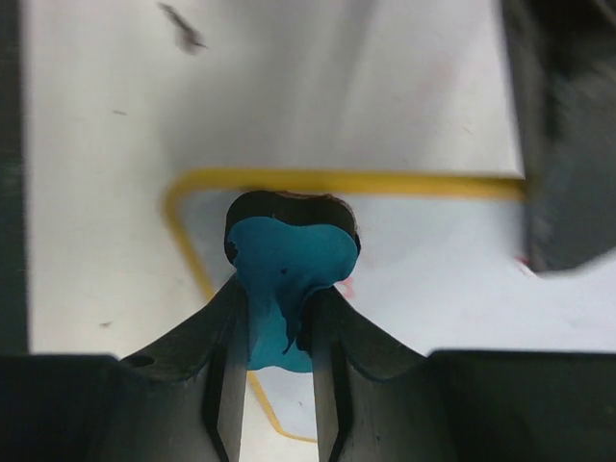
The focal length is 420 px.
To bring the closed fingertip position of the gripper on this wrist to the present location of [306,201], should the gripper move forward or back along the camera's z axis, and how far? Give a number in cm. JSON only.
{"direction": "back", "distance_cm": 3.1}

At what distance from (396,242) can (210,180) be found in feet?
0.204

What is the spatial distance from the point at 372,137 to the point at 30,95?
0.165 m

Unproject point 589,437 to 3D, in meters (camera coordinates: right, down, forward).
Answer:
(0.020, 0.015, 0.030)

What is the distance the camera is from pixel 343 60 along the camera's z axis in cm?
20.4

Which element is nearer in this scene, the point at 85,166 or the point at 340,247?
the point at 340,247

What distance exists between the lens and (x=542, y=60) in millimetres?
65

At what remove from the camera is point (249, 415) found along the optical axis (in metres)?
0.323

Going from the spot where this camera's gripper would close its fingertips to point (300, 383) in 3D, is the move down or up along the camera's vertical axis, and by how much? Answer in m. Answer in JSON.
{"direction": "down", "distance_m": 0.100}

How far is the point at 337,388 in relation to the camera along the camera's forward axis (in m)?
0.069

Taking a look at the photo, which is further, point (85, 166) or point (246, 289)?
point (85, 166)

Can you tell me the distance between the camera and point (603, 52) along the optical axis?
0.063 m

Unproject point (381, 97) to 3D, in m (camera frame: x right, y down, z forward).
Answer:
(0.039, -0.071, 0.224)

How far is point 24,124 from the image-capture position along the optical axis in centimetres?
16.6

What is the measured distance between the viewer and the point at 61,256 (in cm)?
20.1

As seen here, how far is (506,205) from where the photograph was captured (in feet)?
0.407

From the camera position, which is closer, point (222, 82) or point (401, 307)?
point (401, 307)

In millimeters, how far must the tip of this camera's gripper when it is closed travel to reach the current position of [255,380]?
180

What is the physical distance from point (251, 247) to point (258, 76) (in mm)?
109

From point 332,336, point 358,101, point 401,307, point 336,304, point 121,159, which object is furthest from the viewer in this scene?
point 358,101

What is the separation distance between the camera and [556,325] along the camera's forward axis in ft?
0.524

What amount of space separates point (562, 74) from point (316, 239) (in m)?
0.067

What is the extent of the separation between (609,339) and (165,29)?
0.701 feet

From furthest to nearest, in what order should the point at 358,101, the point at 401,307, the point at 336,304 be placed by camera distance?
the point at 358,101, the point at 401,307, the point at 336,304

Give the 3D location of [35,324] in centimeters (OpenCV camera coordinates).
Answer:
(-14.6, 5.0, 21.5)

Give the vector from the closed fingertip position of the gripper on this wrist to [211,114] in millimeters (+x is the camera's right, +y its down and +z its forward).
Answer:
(-35, -73, 44)

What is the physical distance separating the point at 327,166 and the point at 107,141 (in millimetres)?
113
